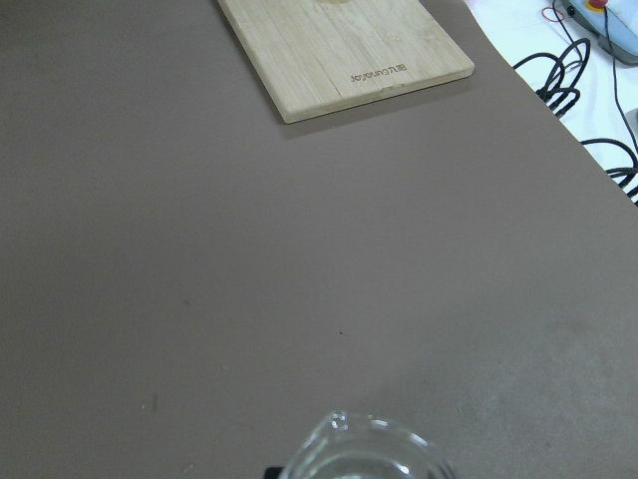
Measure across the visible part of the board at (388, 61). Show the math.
Actual size ≈ 25.4 cm
Endpoints: (251, 61), (471, 61)
Size in pixels = 471 - 251 = 220 px
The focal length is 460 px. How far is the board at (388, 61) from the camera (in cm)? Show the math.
Depth = focal length · actual size / size in pixels = 460 · 25.4 / 220 = 53.1 cm
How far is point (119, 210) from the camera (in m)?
0.405
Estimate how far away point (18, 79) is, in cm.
47.0
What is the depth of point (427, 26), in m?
0.563
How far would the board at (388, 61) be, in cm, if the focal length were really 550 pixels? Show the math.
Depth = focal length · actual size / size in pixels = 550 · 25.4 / 220 = 63.5 cm
